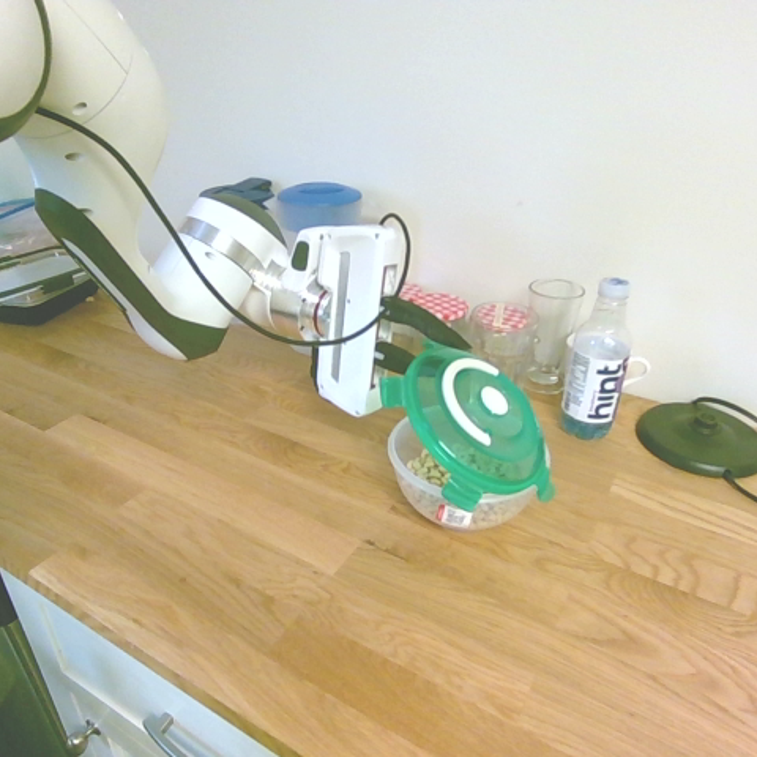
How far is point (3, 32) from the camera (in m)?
0.28
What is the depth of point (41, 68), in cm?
36.3
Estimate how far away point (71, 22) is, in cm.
36.7
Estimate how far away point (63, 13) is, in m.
0.36
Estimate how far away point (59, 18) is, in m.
0.36
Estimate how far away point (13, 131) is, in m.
0.39
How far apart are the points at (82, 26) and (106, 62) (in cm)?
2.4
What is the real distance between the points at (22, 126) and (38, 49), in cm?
5.4
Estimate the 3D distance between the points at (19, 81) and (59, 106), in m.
0.03
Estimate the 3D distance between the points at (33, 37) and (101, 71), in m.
0.05
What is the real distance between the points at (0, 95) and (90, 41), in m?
0.12
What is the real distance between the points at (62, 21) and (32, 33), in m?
0.02
